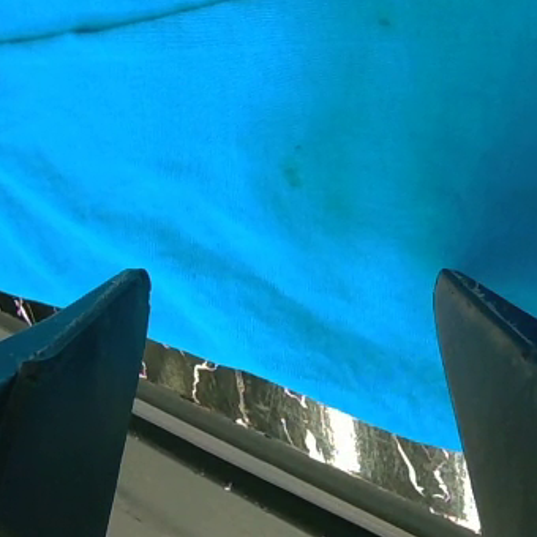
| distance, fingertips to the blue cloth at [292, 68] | 0.057 metres. |
